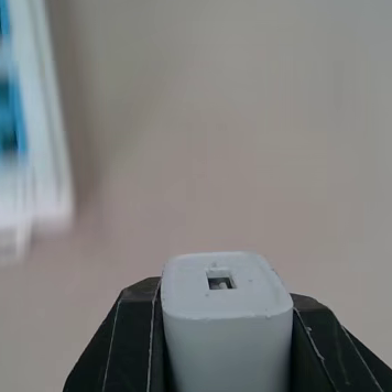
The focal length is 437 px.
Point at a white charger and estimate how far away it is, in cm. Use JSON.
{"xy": [223, 342], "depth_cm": 7.1}
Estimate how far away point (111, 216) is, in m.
0.189
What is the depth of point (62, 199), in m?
0.155
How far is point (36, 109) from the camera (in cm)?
15.7
